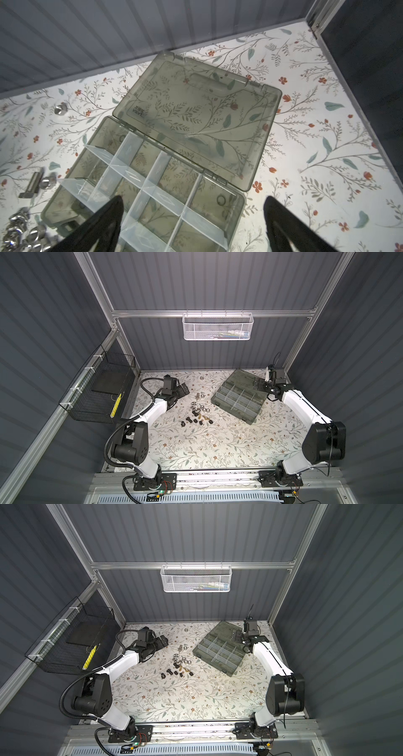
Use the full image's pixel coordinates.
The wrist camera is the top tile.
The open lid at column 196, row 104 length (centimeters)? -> approx. 32.5 centimeters
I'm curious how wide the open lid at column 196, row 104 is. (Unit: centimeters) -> approx. 20.7 centimeters
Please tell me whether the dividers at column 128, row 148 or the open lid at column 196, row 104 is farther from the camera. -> the open lid
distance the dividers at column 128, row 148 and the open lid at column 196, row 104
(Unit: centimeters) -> approx. 16.2 centimeters
